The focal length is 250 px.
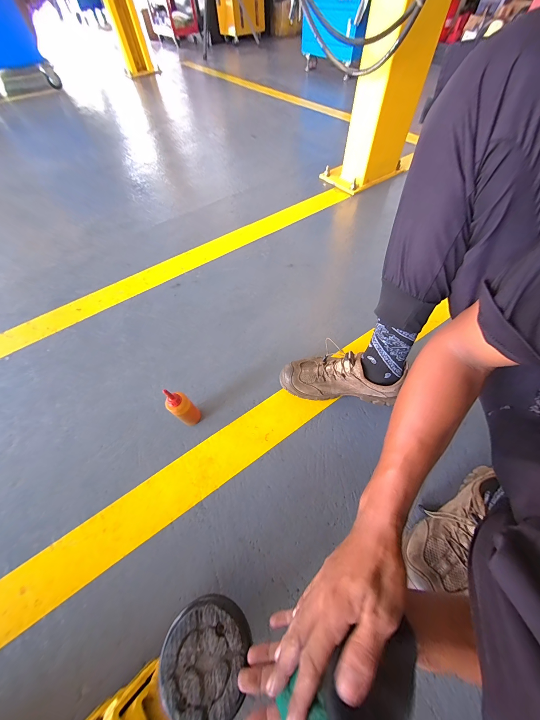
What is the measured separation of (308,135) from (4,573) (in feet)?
7.356

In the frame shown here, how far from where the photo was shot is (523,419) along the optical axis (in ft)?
1.061

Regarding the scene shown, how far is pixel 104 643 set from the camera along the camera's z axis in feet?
1.351

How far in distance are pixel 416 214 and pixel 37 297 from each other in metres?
1.128

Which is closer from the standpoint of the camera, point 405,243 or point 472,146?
point 472,146

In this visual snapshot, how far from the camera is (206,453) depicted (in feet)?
1.802

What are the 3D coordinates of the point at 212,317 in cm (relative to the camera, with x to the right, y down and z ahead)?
(-17.6, -12.9, 75.2)

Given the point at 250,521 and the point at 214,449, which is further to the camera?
the point at 214,449

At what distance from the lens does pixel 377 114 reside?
0.934 meters

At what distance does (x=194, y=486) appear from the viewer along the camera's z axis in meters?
0.514

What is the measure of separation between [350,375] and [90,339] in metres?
0.750

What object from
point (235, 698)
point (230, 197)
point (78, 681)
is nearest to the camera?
point (235, 698)

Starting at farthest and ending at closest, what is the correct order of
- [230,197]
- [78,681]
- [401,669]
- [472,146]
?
[230,197] → [78,681] → [472,146] → [401,669]

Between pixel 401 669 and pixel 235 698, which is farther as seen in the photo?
pixel 235 698

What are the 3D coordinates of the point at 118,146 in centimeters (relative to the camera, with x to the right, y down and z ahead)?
(-93.2, -131.1, 150.3)

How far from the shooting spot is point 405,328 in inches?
16.60

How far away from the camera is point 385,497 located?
28.2 centimetres

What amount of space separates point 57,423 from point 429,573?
2.738ft

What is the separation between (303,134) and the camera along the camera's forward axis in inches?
61.30

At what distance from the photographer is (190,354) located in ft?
2.239

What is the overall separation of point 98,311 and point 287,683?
0.917m

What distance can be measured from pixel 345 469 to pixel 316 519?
11.4 centimetres

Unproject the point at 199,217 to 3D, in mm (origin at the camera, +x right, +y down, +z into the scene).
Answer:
(-291, -588, 1014)
